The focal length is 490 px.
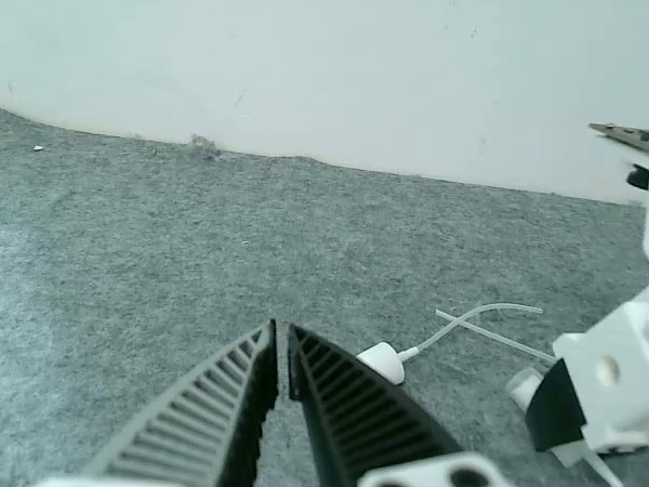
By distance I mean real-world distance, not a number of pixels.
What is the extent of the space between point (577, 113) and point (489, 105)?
7.6 centimetres

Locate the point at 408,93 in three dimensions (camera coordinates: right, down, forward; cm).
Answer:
(7.6, -13.5, 44.5)

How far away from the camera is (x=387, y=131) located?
473 mm

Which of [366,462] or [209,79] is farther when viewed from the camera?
[209,79]

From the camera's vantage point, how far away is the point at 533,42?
15.84 inches

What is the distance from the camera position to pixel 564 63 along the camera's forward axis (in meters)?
0.410

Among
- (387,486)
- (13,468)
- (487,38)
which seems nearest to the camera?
(387,486)

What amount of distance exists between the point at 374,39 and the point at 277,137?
5.46 inches

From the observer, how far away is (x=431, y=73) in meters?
0.432

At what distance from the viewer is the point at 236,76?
46.9 cm

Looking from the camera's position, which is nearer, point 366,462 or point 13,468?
point 366,462

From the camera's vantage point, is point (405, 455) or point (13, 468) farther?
point (13, 468)

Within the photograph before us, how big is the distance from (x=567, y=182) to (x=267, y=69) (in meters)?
0.311

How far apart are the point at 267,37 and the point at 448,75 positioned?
16.3 centimetres

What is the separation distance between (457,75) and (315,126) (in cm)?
13.9

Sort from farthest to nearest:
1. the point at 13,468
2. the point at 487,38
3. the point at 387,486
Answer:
the point at 487,38, the point at 13,468, the point at 387,486

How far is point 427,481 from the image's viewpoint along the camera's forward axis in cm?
7.2

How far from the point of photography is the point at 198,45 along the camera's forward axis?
1.477 ft

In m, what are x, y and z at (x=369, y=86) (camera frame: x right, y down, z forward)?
(0.041, -0.143, 0.448)

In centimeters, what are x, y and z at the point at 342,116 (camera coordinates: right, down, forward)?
(1.7, -12.2, 47.2)

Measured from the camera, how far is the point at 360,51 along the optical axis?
1.423ft

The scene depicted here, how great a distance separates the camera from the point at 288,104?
48.0 centimetres

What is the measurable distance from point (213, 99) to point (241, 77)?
38 mm
